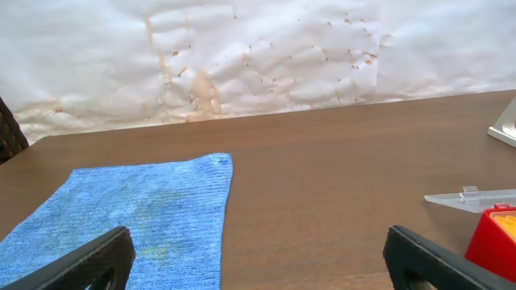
Looking at the image, how far left or right of the fingertips is the tip box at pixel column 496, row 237 (mm)? Answer in JSON. Use signs: + is right. -> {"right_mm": 194}
you're the gripper. is the cloth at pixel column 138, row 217 less than 640 millimeters from your fingertips? Answer in JSON. -> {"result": true}
How far must I push the gripper forward so the fingertips line up with the tip box (mm)? Answer in JSON. -> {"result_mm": 99}
